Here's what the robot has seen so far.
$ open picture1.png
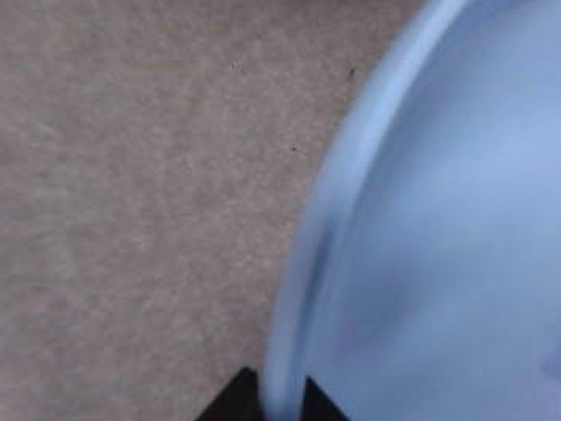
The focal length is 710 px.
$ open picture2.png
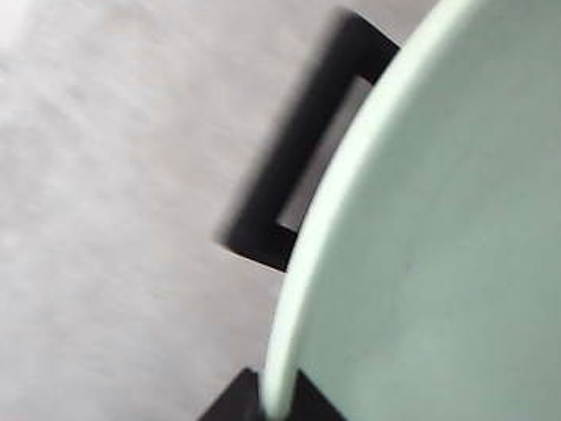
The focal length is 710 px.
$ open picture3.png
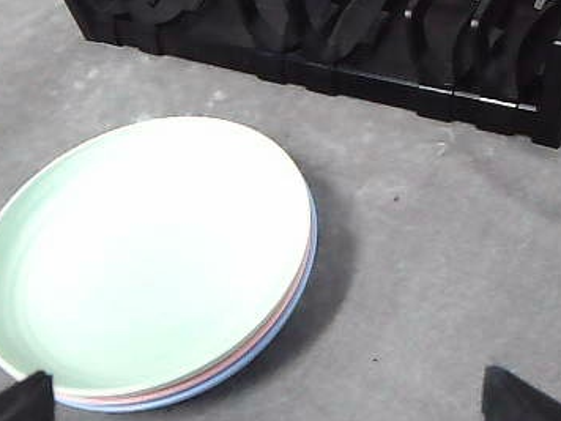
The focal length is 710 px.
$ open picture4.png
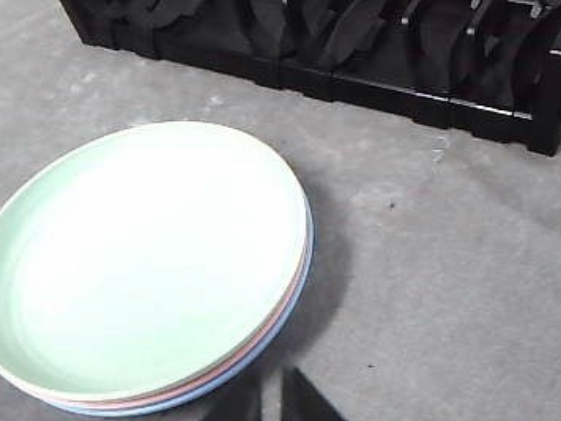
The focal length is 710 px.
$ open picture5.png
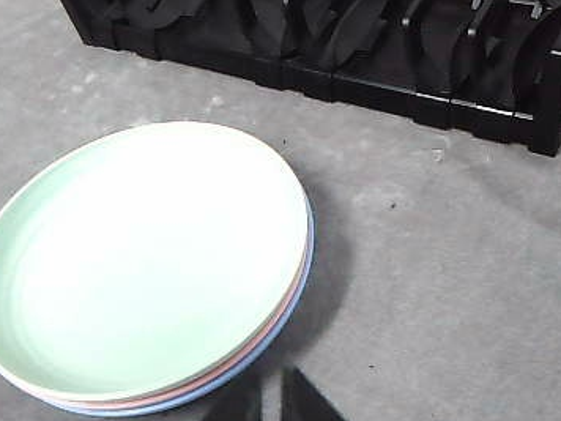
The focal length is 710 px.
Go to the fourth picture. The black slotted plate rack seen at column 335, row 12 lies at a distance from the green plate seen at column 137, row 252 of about twenty-three centimetres.
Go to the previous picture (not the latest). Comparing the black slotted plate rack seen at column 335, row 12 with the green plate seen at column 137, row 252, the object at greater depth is the black slotted plate rack.
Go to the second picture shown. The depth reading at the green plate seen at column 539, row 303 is seventeen centimetres.
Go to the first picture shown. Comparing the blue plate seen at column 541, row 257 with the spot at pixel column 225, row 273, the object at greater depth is the spot at pixel column 225, row 273.
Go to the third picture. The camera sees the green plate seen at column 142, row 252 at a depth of forty-four centimetres.
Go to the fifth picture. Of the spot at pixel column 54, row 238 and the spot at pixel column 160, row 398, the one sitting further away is the spot at pixel column 54, row 238.
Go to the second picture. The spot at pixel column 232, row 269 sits forty-two centimetres from the camera.
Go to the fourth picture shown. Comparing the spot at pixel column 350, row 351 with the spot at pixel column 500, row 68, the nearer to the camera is the spot at pixel column 350, row 351.
